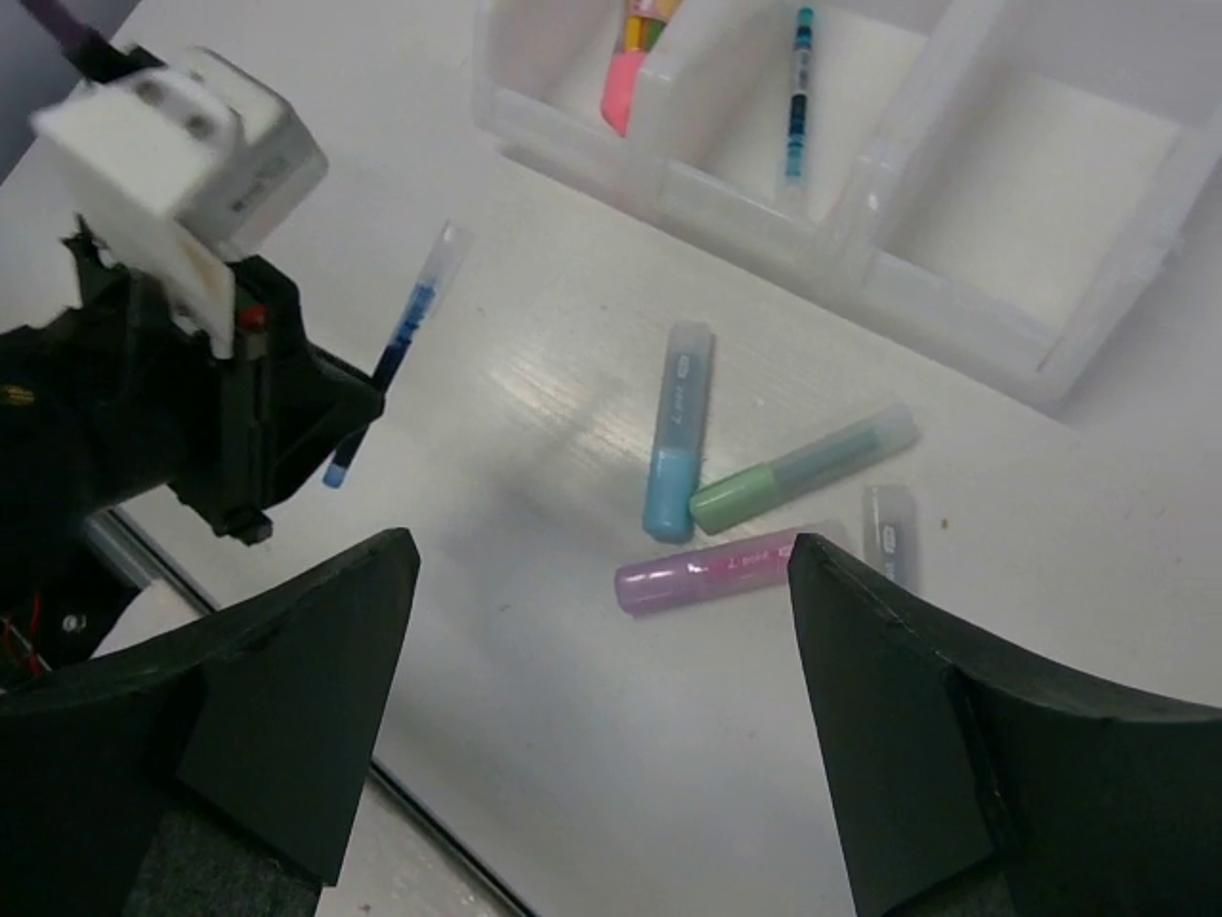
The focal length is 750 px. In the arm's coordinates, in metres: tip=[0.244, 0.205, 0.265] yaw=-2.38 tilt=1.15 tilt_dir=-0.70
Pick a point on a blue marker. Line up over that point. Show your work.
Blue marker: at (690, 348)
Spot straight below the gripper: (741, 615)
Error right in the picture ≈ -0.020 m
Error up in the picture ≈ 0.141 m
Picture right, in the arm's axes = (cos(yaw), sin(yaw)) = (cos(-2.38), sin(-2.38)) = (-0.724, -0.690)
Picture up, in the arm's axes = (-sin(yaw), cos(yaw)) = (0.690, -0.724)
Move = error right × picture right + error up × picture up = -0.020 × (-0.724, -0.690) + 0.141 × (0.690, -0.724) = (0.112, -0.088) m
Goal = tip + move = (0.244, 0.205) + (0.112, -0.088) = (0.356, 0.117) m
Distance to move = √(0.112² + (-0.088)²) = 0.142 m
Lined up already (within 0.02 m)? 0.142 ≥ 0.02, so no
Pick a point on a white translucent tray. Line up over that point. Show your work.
White translucent tray: at (1016, 153)
Spot straight below the gripper: (741, 615)
Error right in the picture ≈ 0.158 m
Error up in the picture ≈ 0.239 m
Picture right, in the arm's axes = (cos(yaw), sin(yaw)) = (cos(-2.38), sin(-2.38)) = (-0.724, -0.690)
Picture up, in the arm's axes = (-sin(yaw), cos(yaw)) = (0.690, -0.724)
Move = error right × picture right + error up × picture up = 0.158 × (-0.724, -0.690) + 0.239 × (0.690, -0.724) = (0.051, -0.282) m
Goal = tip + move = (0.244, 0.205) + (0.051, -0.282) = (0.295, -0.077) m
Distance to move = √(0.051² + (-0.282)²) = 0.287 m
Lined up already (within 0.02 m)? 0.287 ≥ 0.02, so no
